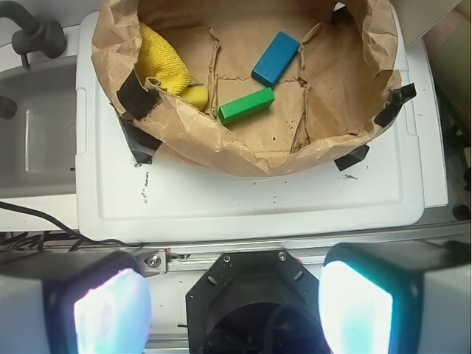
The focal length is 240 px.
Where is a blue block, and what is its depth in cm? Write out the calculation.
Position in the image: (282, 49)
Edges: (260, 82), (291, 37)
Size in the image = √((291 - 260)² + (82 - 37)²) = 55 px
True size ≈ 6.5 cm
Distance from the camera = focal length × true size / size in the image = 240 × 6.5 / 55 = 28.4 cm
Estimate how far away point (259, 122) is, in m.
0.286
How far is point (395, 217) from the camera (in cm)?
28.0
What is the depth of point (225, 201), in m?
0.283
